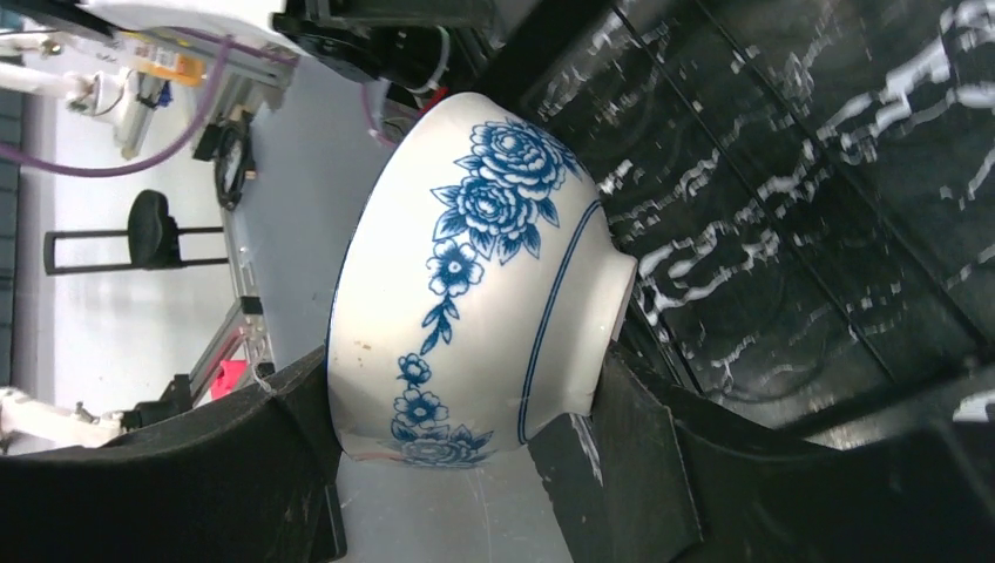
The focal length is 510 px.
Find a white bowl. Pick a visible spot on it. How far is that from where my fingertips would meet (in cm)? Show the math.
Where the fingertips would meet: at (471, 347), depth ≈ 14.9 cm
White bowl: at (481, 292), depth ≈ 10.7 cm
Ahead = object depth - fingertip depth = 10.7 - 14.9 = -4.2 cm
Right of the fingertips ≈ 0.4 cm
Down from the fingertips ≈ -1.6 cm
Total distance = √(ahead² + right² + down²) = √((-4.2)² + 0.4² + (-1.6)²) = 4.5 cm
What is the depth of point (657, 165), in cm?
32.7
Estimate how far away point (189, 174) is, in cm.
222.7
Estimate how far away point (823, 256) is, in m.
0.260
